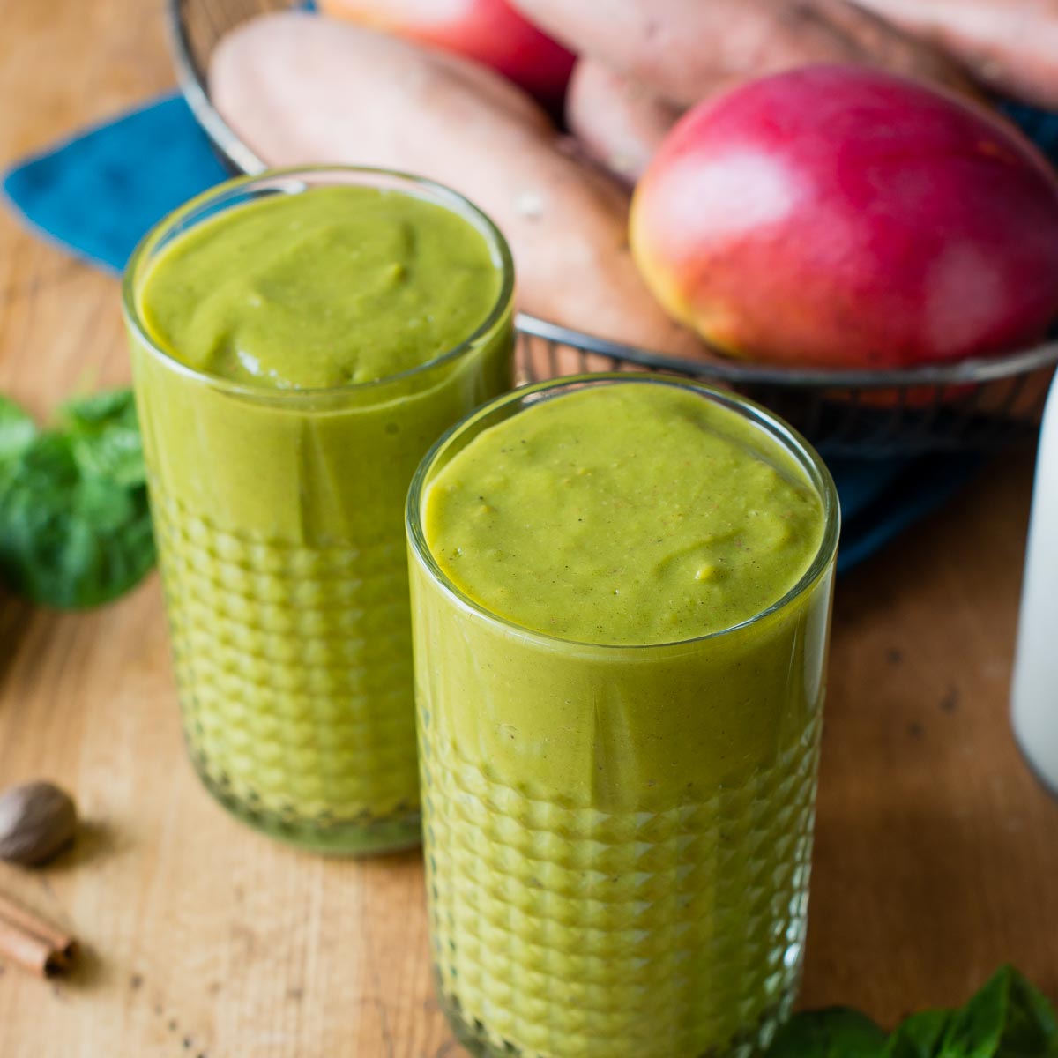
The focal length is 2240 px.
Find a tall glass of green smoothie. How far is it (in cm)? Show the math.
Position in the image: (303, 475)
Endpoints: (287, 835), (324, 168)
Apparent size = √((324 − 287)² + (835 − 168)²) = 668 px
Actual size ≈ 13.3 cm
Distance = focal length × actual size / apparent size = 2240 × 13.3 / 668 = 44.6 cm
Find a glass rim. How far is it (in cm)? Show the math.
Position in the image: (634, 377)
Endpoints: (406, 514), (837, 495)
Apparent size = √((837 − 406)² + (514 − 495)²) = 431 px
Actual size ≈ 7.7 cm
Distance = focal length × actual size / apparent size = 2240 × 7.7 / 431 = 40.0 cm
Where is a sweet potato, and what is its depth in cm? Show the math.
Position in the image: (450, 148)
Endpoints: (234, 30), (700, 347)
Apparent size = √((700 − 234)² + (347 − 30)²) = 564 px
Actual size ≈ 14.6 cm
Distance = focal length × actual size / apparent size = 2240 × 14.6 / 564 = 58.0 cm
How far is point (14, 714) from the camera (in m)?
0.528
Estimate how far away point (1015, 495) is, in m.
0.578
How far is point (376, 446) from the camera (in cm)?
42.4
